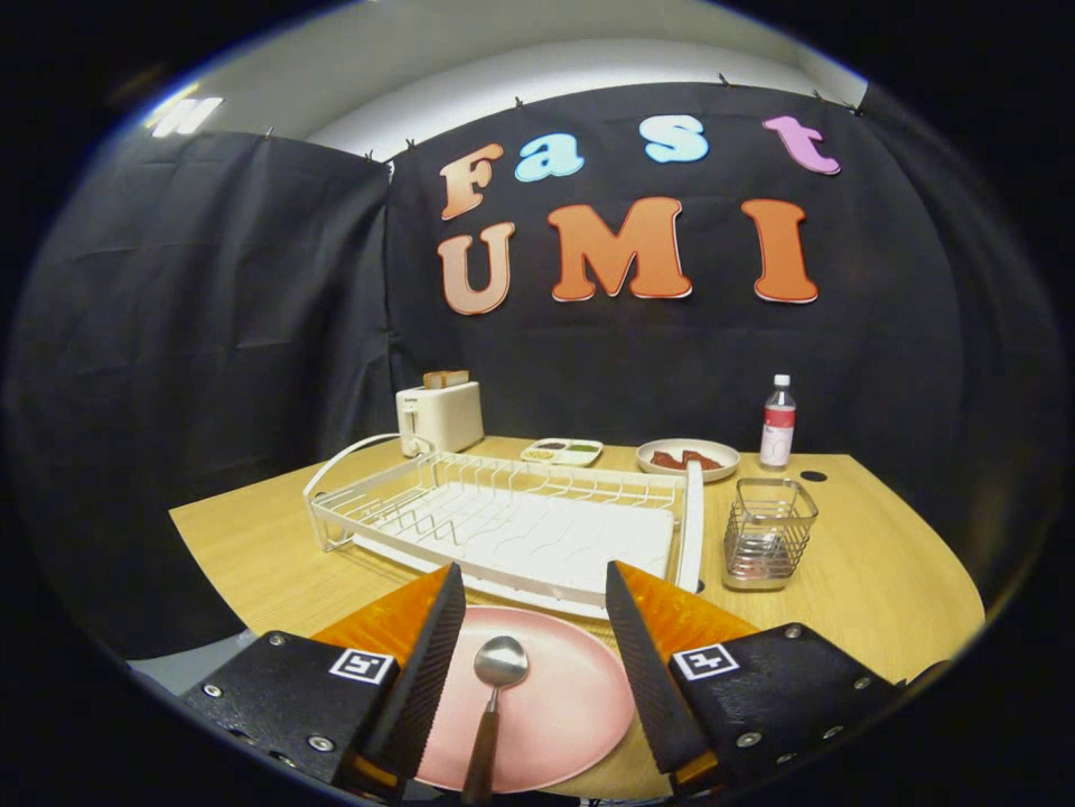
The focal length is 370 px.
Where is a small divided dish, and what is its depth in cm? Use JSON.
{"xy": [562, 451], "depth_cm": 78.7}
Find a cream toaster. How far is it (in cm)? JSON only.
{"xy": [439, 415], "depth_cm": 69.9}
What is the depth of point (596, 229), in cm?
80.5
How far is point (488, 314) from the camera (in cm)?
99.2
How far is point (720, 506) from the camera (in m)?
0.487
